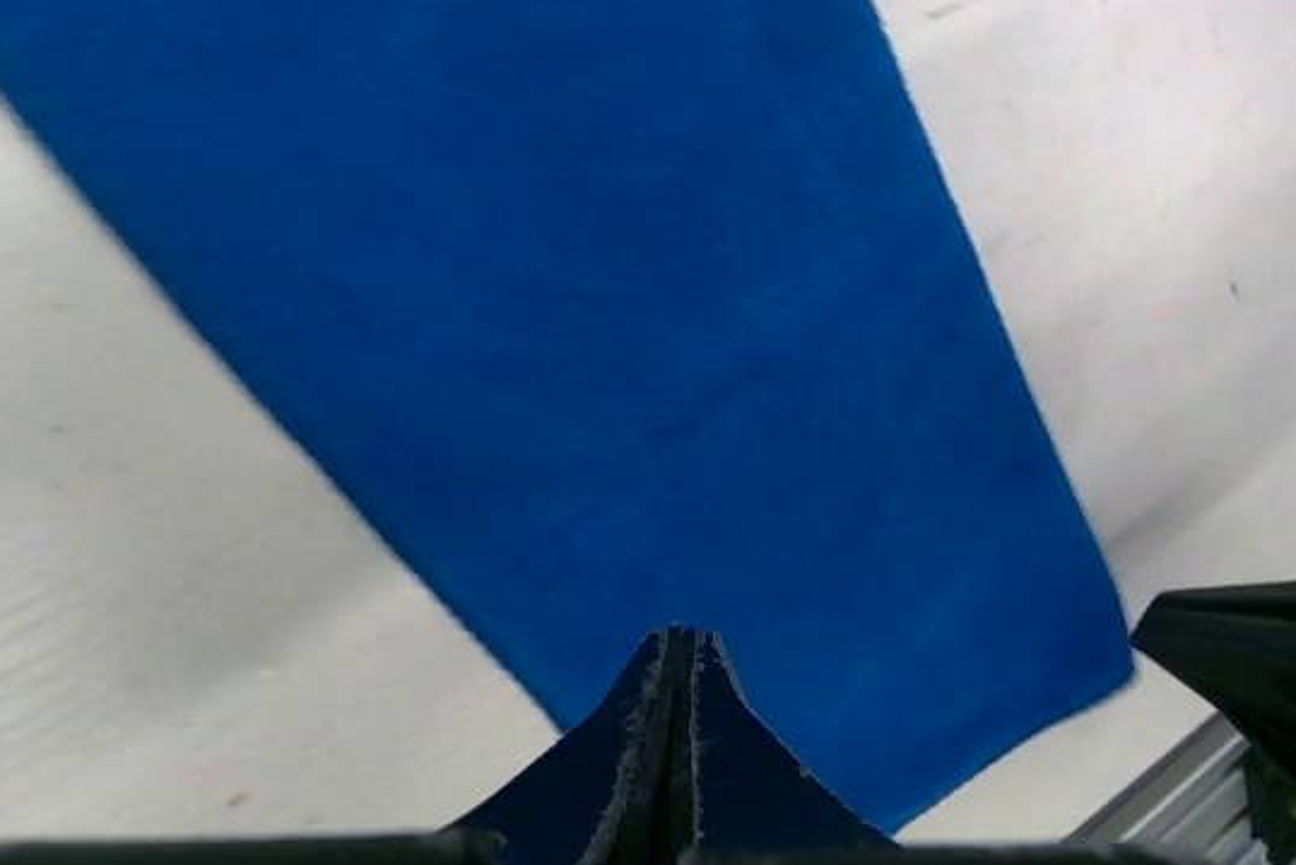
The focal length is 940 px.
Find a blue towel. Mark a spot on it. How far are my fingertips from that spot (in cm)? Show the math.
Where the fingertips would meet: pixel (686, 640), depth: about 14.8 cm
Blue towel: pixel (548, 201), depth: about 18.1 cm
Ahead = object depth - fingertip depth = 18.1 - 14.8 = 3.3 cm
Right of the fingertips: about -2.9 cm
Down from the fingertips: about -7.9 cm
Straight-line distance = sqrt(ahead^2 + right^2 + down^2) = sqrt(3.3^2 + (-2.9)^2 + (-7.9)^2) = 9.0 cm
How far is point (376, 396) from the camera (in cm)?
17.7
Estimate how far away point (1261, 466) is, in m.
0.33
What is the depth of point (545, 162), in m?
0.18
